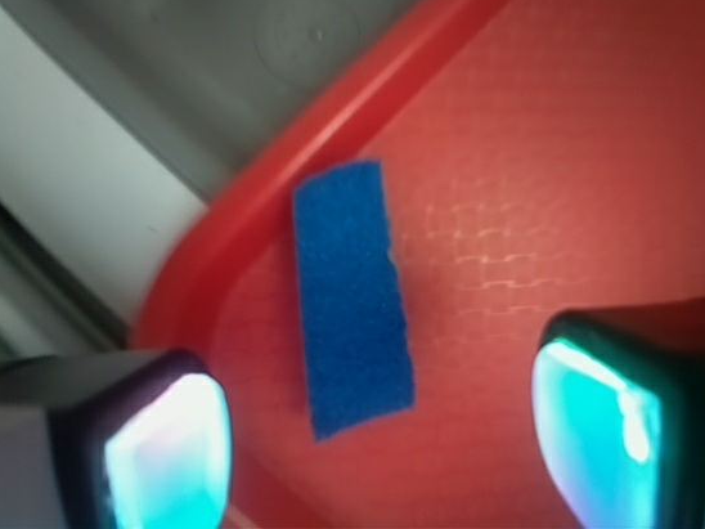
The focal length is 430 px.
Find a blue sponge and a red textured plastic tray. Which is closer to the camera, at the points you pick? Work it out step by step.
Blue sponge: at (360, 371), depth ≈ 12.3 cm
Red textured plastic tray: at (585, 117), depth ≈ 15.0 cm
Comparison: 12.3 < 15.0
Answer: blue sponge
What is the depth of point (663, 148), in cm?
15.3
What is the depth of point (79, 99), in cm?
12.9
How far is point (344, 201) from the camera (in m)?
0.127
